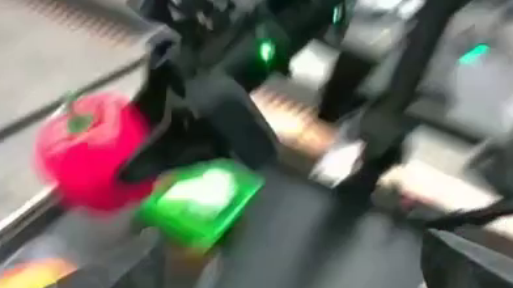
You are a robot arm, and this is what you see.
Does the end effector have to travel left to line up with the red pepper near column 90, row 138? yes
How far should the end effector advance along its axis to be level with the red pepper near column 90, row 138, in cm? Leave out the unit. 16.8
